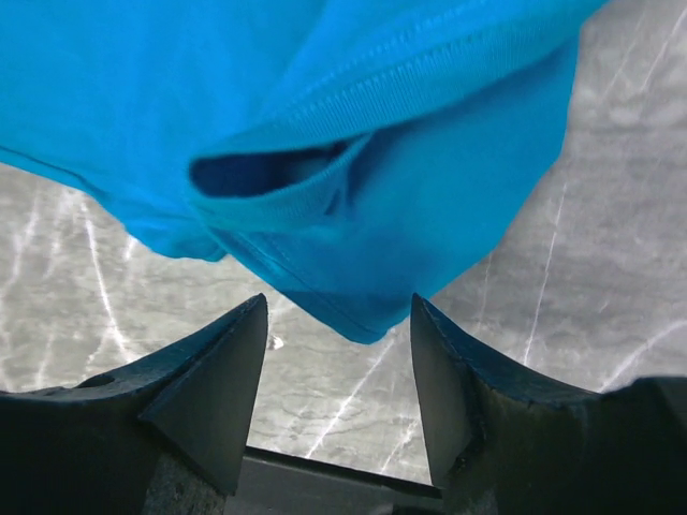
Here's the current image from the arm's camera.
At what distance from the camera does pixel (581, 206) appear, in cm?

15.9 centimetres

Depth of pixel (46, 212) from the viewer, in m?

0.199 metres

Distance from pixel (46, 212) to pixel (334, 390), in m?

0.163 metres

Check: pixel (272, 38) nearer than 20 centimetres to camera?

Yes

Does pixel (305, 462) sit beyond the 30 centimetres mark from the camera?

No

